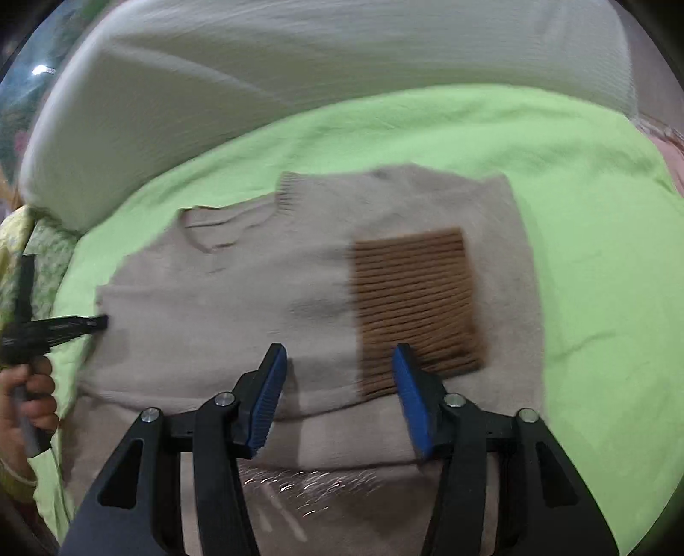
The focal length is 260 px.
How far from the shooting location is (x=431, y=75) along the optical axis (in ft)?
0.810

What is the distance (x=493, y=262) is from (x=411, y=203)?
0.241 feet

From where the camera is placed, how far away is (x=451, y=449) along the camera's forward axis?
0.060 meters

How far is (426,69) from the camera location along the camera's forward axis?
9.48 inches

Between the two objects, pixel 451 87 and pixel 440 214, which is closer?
pixel 440 214

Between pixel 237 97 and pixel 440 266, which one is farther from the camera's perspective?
pixel 237 97

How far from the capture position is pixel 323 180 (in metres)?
0.233

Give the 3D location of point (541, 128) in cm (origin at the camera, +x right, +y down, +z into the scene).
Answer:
(22.7, -17.6, 19.2)

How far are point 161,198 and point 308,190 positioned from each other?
279 millimetres

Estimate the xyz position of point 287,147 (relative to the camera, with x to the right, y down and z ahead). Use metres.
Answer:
(-0.066, -0.172, 0.295)

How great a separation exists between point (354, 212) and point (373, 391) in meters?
0.128

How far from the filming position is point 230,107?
0.912ft

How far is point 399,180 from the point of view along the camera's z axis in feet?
0.644

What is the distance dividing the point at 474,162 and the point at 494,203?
0.261 feet

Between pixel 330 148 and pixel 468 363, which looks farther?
pixel 330 148

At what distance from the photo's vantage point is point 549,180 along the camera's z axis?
0.168 metres

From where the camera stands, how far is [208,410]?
0.232 ft

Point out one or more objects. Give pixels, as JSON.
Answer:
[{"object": "brown ribbed cuff", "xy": [413, 300]}, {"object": "patterned green cushion", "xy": [47, 261]}]
